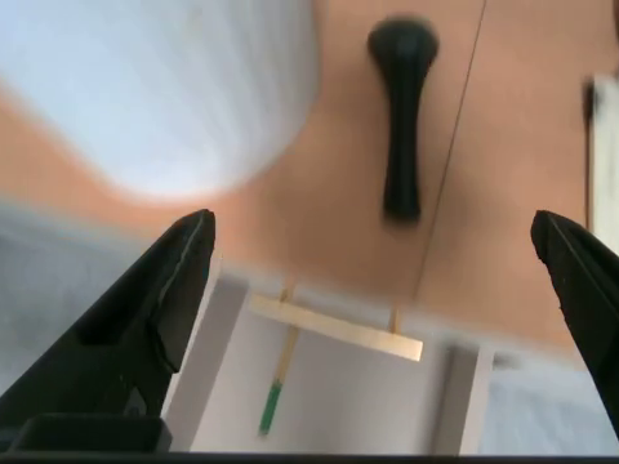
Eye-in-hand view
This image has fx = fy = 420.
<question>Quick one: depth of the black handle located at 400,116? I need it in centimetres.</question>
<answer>22.3 cm</answer>
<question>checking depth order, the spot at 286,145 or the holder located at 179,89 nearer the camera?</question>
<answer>the holder located at 179,89</answer>
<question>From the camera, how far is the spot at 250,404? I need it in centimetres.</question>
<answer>61.2 cm</answer>
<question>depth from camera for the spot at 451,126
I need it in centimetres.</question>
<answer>22.7 cm</answer>
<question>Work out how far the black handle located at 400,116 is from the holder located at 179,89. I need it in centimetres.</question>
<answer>11.2 cm</answer>
